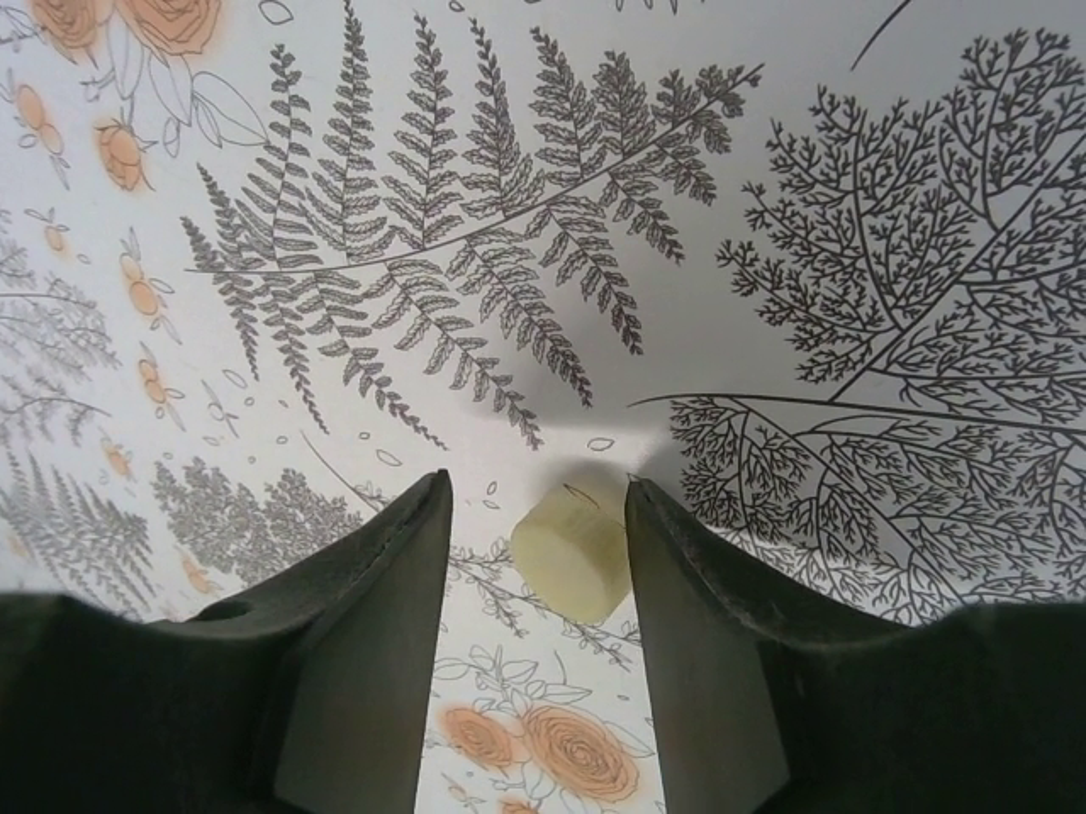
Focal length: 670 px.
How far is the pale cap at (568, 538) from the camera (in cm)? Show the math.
True size ≈ 2.9 cm
Edges: (535, 505), (625, 595)
Apparent size = √((625 - 535)² + (595 - 505)²) = 127 px
Distance from the camera = focal length · true size / apparent size = 670 · 2.9 / 127 = 15.3 cm
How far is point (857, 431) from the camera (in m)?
0.120
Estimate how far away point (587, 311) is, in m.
0.136
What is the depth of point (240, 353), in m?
0.199
